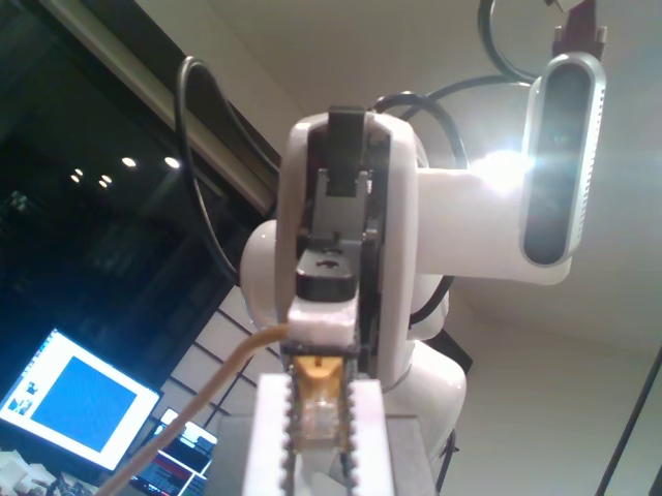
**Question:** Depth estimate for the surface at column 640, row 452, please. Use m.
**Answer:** 2.82 metres.

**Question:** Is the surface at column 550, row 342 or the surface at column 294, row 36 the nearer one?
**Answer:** The surface at column 294, row 36.

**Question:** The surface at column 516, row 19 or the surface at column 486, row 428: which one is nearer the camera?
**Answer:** The surface at column 516, row 19.

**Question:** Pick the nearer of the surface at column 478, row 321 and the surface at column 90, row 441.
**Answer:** The surface at column 90, row 441.

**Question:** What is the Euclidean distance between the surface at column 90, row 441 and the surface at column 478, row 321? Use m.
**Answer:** 2.43 metres.

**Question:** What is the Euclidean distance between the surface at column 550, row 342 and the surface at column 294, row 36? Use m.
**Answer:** 2.18 metres.

